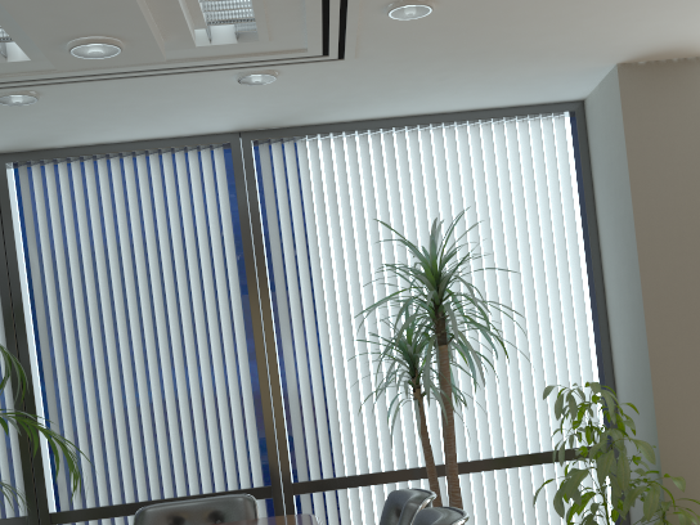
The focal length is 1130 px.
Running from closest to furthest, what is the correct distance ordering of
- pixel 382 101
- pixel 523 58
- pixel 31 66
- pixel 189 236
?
pixel 31 66 → pixel 523 58 → pixel 382 101 → pixel 189 236

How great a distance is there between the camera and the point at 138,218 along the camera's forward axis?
746 cm

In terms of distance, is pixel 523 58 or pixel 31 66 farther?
pixel 523 58

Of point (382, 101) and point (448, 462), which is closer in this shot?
point (448, 462)

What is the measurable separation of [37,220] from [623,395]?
3.90 meters

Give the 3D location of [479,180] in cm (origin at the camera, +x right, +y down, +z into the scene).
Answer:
(86, -53, 756)

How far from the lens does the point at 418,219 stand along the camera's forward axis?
754cm

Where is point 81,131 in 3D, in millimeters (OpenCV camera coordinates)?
(-1581, -758, 7051)

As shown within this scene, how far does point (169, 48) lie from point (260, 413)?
9.45ft

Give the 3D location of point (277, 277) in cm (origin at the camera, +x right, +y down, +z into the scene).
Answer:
(-47, 10, 746)

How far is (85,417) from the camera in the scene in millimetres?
7376

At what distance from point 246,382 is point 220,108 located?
1.75 meters

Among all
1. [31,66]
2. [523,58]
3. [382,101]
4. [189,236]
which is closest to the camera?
[31,66]

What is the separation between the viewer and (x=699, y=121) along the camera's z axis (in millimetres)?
6647

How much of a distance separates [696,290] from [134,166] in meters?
3.63

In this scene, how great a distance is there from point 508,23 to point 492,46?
1.24 ft

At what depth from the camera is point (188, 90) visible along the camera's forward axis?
637cm

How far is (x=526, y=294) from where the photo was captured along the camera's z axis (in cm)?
749

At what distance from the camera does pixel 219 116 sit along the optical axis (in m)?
7.00

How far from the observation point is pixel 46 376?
24.2ft

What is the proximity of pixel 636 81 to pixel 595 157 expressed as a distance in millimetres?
782

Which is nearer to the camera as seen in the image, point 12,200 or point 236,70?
point 236,70

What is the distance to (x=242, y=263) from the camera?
296 inches
